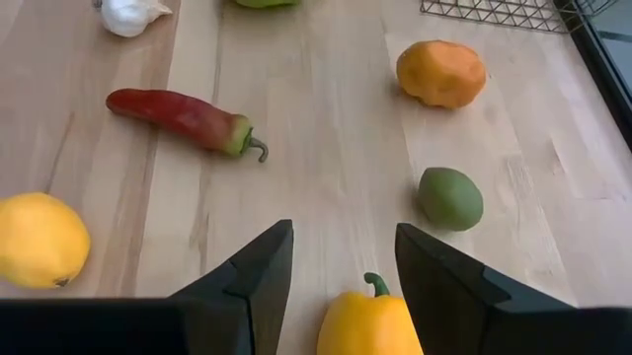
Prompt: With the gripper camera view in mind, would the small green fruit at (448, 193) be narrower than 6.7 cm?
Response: yes

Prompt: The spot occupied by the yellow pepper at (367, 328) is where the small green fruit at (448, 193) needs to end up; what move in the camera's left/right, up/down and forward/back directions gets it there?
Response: 8 cm left; 7 cm down; 8 cm back

